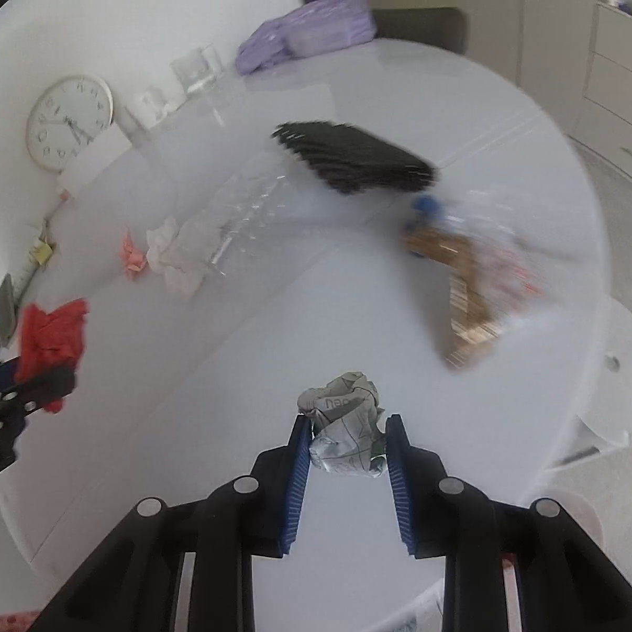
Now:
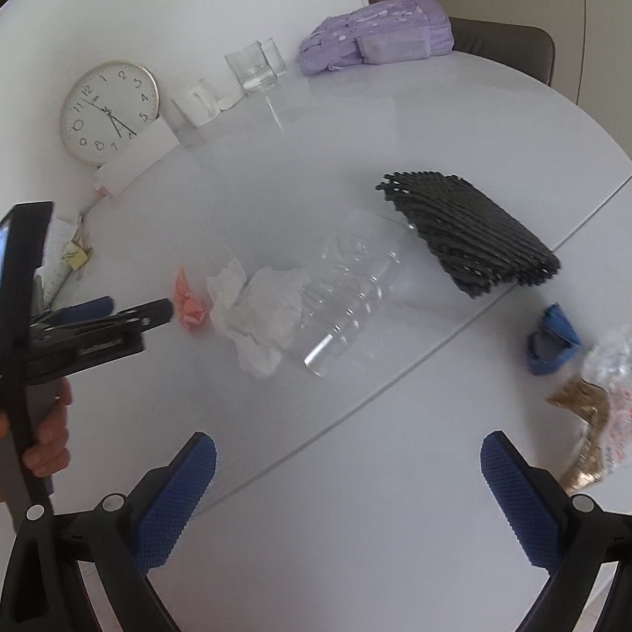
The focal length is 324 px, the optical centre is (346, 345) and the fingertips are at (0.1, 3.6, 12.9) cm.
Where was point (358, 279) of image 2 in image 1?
[256, 205]
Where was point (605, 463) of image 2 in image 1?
[496, 312]
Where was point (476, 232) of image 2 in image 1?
[347, 151]
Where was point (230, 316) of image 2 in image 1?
[163, 257]
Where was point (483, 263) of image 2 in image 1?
[352, 170]
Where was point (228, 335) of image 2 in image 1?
[160, 271]
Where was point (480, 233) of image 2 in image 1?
[351, 151]
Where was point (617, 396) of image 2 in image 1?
[486, 246]
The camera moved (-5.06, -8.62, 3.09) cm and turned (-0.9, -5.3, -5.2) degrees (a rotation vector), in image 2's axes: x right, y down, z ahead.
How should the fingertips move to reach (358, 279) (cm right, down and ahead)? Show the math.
Match in image 1: (256, 205)
Lens distortion: too large to triangulate
Depth: about 22.1 cm
Right of the camera = (x - centre x) * depth / focal length = (358 - 346) * 22.1 / 324 = 0.8 cm
Down from the camera = (y - centre y) * depth / focal length = (279 - 345) * 22.1 / 324 = -4.5 cm
From the fingertips = (right, down, depth) - fingertips = (0.8, -4.5, 22.1) - (0.1, 3.6, 12.9) = (0.7, -8.1, 9.2) cm
Between the fingers? no
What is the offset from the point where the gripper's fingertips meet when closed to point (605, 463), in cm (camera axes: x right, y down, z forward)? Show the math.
Match in image 1: (496, 312)
Lens distortion: too large to triangulate
Depth: about 14.3 cm
Right of the camera: about 16.1 cm
Down from the camera: about 7.4 cm
From the fingertips = (right, down, depth) - fingertips = (16.1, 7.4, 14.3) - (0.1, 3.6, 12.9) = (16.0, 3.8, 1.4) cm
Between the fingers? no
